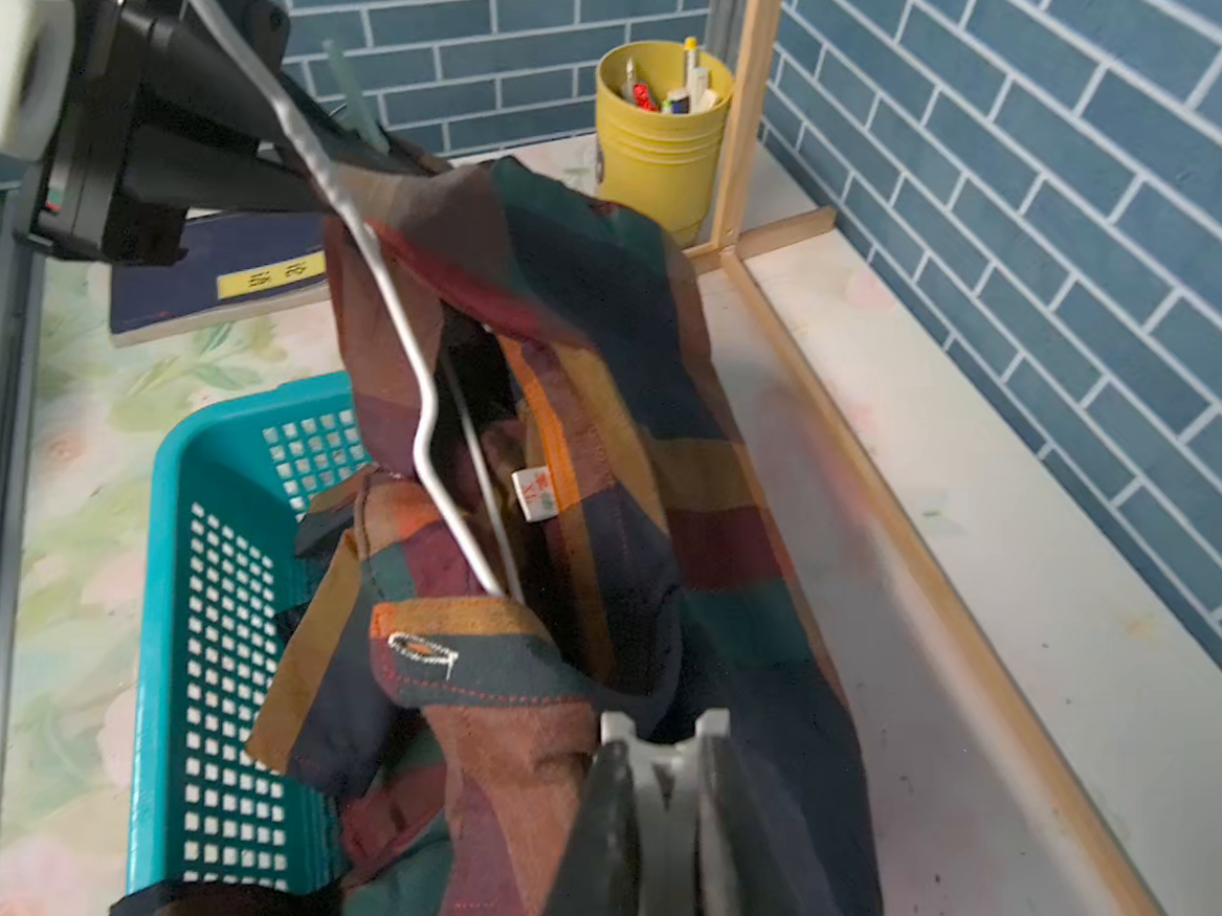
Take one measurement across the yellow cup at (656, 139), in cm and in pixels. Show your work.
True size ≈ 10.6 cm
Edges: (597, 128), (718, 151)
Size in the image = √((718 - 597)² + (151 - 128)²) = 123 px
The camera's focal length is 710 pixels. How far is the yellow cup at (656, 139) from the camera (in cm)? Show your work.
Depth = focal length · true size / size in the image = 710 · 10.6 / 123 = 61.2 cm
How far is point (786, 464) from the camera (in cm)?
56.8
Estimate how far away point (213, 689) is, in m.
0.35
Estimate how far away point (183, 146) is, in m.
0.21
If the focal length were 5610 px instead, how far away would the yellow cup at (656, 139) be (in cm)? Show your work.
Depth = focal length · true size / size in the image = 5610 · 10.6 / 123 = 483.5 cm
